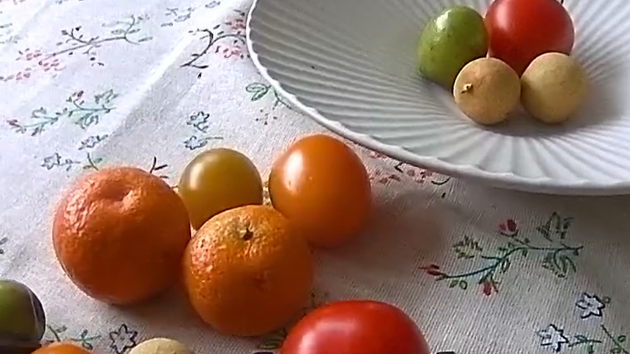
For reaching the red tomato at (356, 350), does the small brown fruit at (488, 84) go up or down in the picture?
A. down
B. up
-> A.
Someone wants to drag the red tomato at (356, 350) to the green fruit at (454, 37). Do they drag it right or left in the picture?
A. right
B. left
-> A.
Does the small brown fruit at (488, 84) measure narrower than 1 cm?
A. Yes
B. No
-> B.
